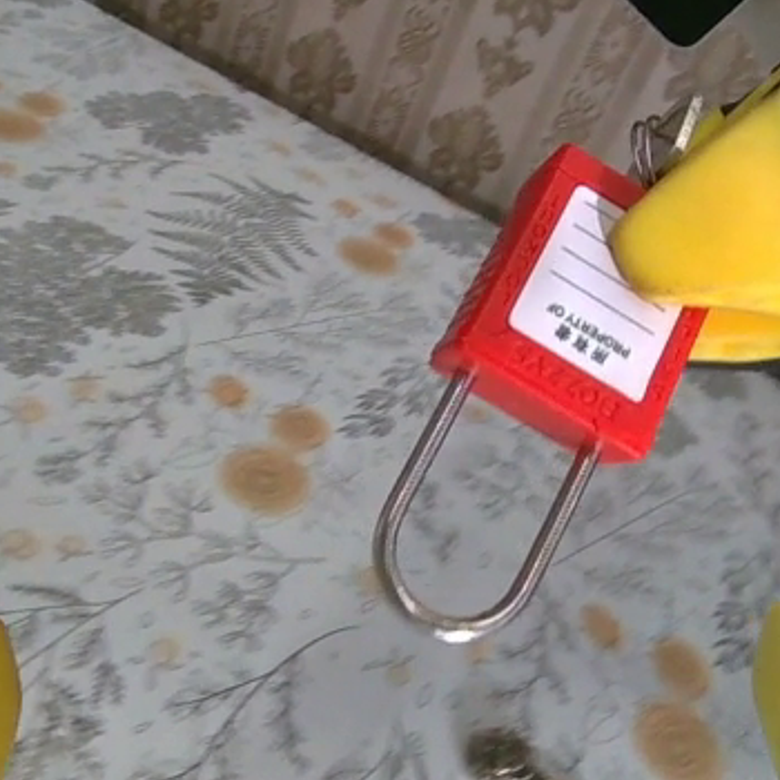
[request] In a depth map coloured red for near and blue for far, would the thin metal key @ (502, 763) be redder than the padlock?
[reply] no
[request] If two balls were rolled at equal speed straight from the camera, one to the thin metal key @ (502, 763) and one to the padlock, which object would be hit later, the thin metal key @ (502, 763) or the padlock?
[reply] the thin metal key
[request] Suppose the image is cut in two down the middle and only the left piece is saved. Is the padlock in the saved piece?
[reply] no
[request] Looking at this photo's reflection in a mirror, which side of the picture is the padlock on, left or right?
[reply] left
